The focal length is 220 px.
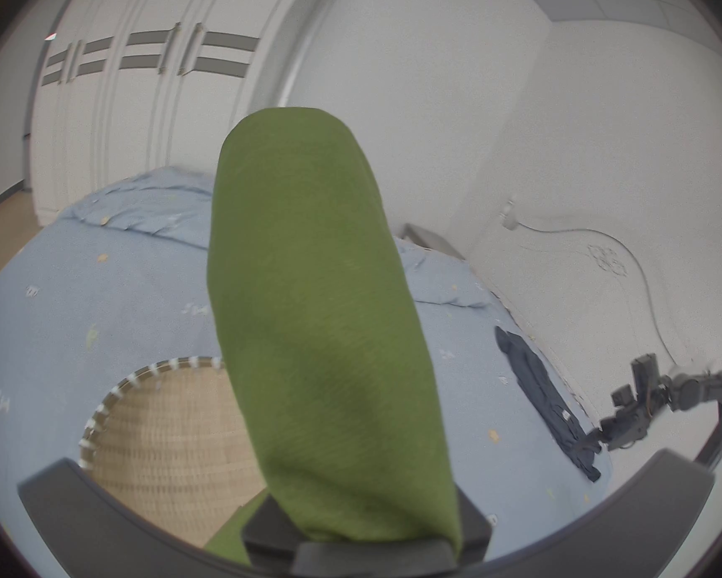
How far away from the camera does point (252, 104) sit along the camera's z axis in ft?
2.332

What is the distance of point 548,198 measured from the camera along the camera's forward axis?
96.4 centimetres

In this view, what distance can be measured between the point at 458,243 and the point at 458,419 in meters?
1.553

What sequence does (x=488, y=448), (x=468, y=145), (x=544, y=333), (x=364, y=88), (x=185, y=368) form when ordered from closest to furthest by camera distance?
(x=185, y=368) < (x=488, y=448) < (x=544, y=333) < (x=364, y=88) < (x=468, y=145)

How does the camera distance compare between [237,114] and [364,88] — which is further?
[364,88]

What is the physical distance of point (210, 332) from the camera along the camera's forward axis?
33.7 cm

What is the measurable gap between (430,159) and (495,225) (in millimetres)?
688

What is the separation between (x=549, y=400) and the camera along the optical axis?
55.5 cm

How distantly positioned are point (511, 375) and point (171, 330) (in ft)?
3.003

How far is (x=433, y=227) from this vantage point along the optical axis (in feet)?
5.921

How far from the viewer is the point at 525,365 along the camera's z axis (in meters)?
0.674

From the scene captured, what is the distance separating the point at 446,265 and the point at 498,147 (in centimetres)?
130.9

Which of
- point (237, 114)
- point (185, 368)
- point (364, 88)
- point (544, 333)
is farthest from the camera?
point (364, 88)

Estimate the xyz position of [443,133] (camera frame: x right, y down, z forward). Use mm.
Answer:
(608, -1153, 1329)

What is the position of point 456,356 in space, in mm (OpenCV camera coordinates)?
(274, 195, 576)

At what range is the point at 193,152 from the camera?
0.719 metres

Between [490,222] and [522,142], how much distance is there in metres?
0.679

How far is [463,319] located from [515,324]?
0.466 m

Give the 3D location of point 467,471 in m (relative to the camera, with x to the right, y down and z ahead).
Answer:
(0.197, 0.341, 0.304)

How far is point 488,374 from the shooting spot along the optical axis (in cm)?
56.5

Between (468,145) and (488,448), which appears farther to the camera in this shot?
(468,145)

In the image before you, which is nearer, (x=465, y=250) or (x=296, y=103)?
(x=296, y=103)

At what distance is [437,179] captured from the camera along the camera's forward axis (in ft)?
5.085
